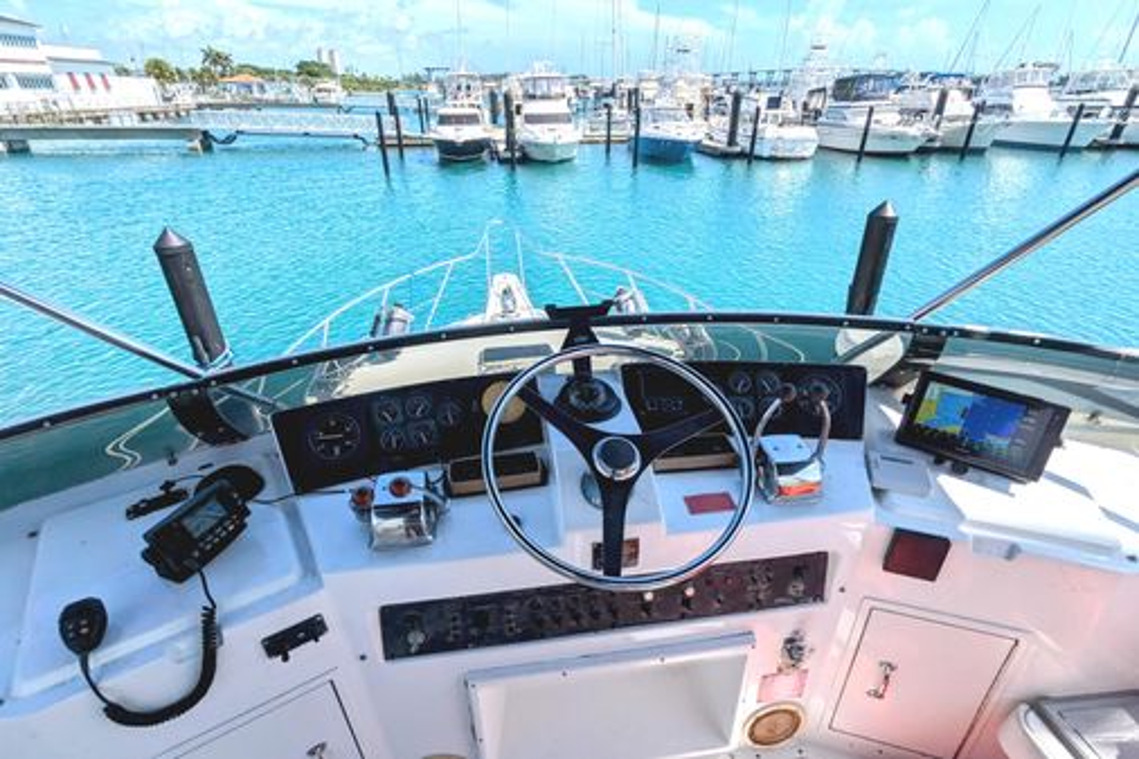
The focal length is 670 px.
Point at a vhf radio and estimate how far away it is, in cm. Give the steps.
Position in the image: (196, 532)
Edge pixels: (151, 566), (239, 494)
Size in pixels = √((239 − 151)² + (566 − 494)²) = 114 px
Actual size ≈ 15.9 cm
Distance from the camera = focal length × actual size ÷ size in pixels = 670 × 15.9 ÷ 114 = 93.4 cm
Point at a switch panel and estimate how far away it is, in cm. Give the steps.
Position in the image: (597, 606)
Edge pixels: (386, 634), (822, 579)
Size in pixels = √((822 − 386)² + (634 − 579)²) = 439 px
Actual size ≈ 66.8 cm
Distance from the camera = focal length × actual size ÷ size in pixels = 670 × 66.8 ÷ 439 = 101.9 cm
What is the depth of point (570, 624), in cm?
102.5
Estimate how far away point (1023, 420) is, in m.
1.045
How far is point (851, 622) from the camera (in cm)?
108.7
